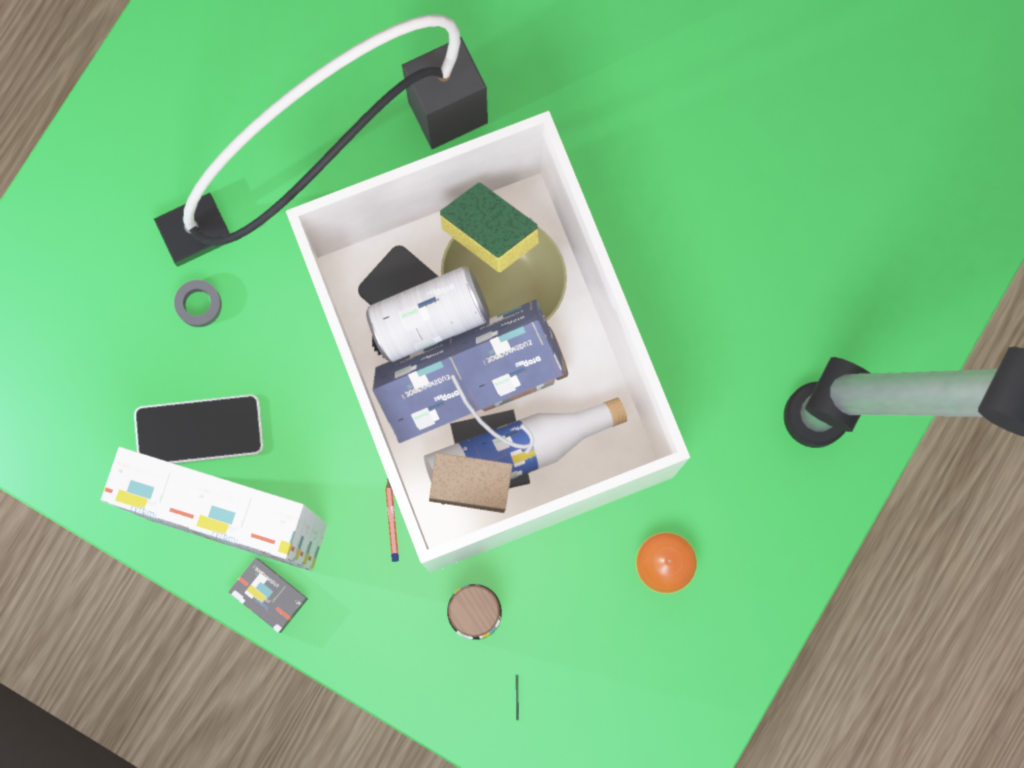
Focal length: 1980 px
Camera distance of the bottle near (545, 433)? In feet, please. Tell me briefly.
Somewhere near 7.2 ft.
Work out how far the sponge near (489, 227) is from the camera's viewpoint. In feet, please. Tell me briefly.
7.1 ft, roughly.
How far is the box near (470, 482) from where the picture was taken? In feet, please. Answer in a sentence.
That's 7.0 ft.
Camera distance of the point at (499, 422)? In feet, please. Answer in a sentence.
The depth is 7.4 ft.
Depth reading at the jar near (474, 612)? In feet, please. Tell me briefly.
Somewhere near 7.1 ft.
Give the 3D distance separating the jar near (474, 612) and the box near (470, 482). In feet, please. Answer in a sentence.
The distance is about 0.5 ft.
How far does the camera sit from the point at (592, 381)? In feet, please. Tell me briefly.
About 7.5 ft from the camera.
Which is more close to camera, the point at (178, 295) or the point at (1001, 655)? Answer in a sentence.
The point at (178, 295) is nearer.
